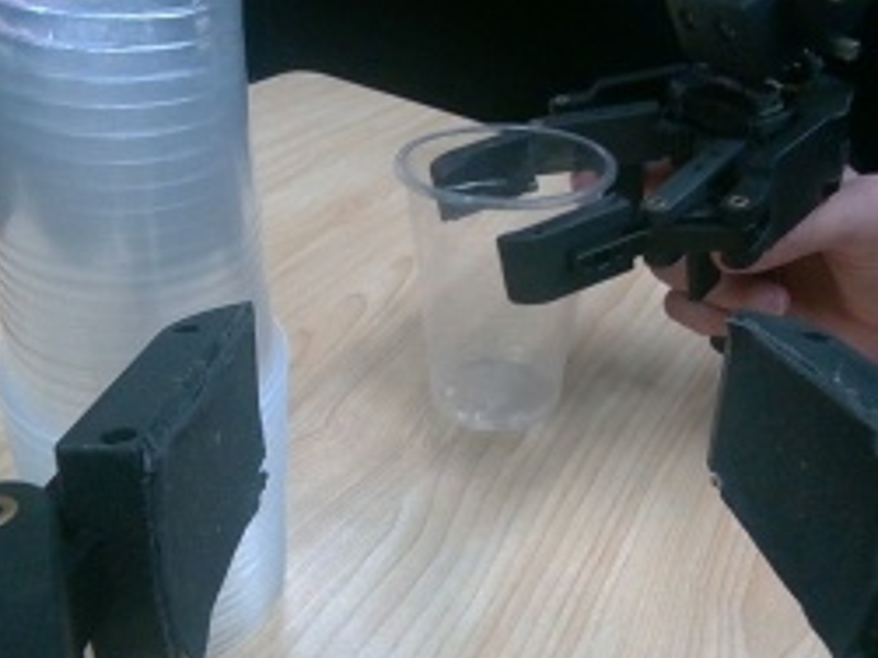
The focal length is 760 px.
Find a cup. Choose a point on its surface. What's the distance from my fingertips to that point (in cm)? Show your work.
Where the fingertips would meet: at (484, 386), depth ~ 11.4 cm
Cup: at (498, 176), depth ~ 28.0 cm
Ahead = object depth - fingertip depth = 28.0 - 11.4 = 16.6 cm
Right of the fingertips ~ 1.9 cm
Down from the fingertips ~ -6.6 cm
Distance = sqrt(ahead**2 + right**2 + down**2) = sqrt(16.6**2 + 1.9**2 + (-6.6)**2) = 18.0 cm
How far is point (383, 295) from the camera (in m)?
0.394
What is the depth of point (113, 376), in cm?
15.9
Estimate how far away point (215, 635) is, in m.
0.218
